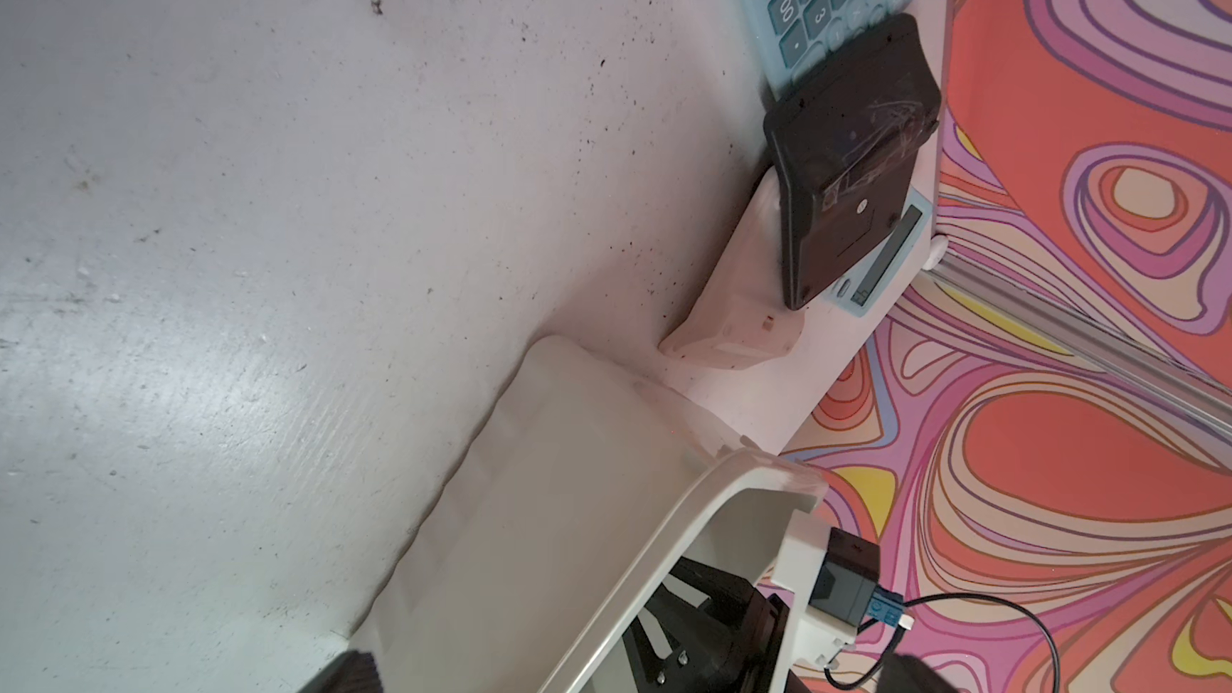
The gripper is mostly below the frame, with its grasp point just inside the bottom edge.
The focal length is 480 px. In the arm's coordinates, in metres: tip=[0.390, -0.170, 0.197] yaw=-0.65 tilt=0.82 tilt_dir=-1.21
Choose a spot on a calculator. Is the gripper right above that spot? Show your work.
Calculator: pixel (804, 26)
Where the gripper would land: (335, 267)
Gap right in the picture ≈ 0.255 m
Gap up in the picture ≈ 0.035 m
Picture right, in the arm's axes = (cos(yaw), sin(yaw)) = (cos(-0.65), sin(-0.65)) = (0.796, -0.605)
Picture up, in the arm's axes = (-sin(yaw), cos(yaw)) = (0.605, 0.796)
Move = gap right · picture right + gap up · picture up = 0.255 · (0.796, -0.605) + 0.035 · (0.605, 0.796) = (0.224, -0.126) m
New position = tip + move = (0.390, -0.170) + (0.224, -0.126) = (0.614, -0.296) m
Distance to move = √(0.224² + (-0.126)²) = 0.257 m
Lined up (within 0.02 m)? 0.257 ≥ 0.02, so no
